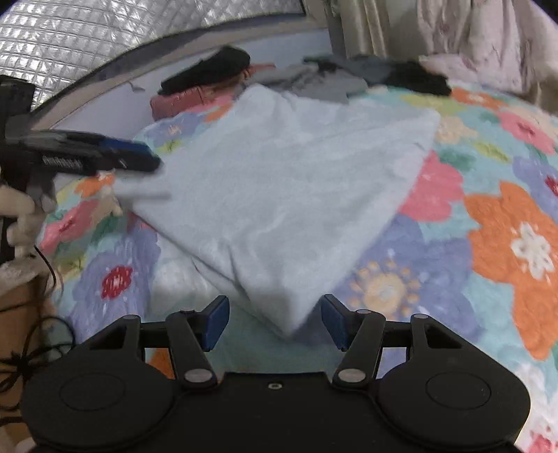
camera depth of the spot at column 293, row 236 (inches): 7.8
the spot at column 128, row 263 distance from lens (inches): 10.2
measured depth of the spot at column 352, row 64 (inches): 21.1
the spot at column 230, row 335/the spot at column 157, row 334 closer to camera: spot at column 157, row 334
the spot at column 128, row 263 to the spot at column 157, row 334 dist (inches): 8.5
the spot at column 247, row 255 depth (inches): 7.7
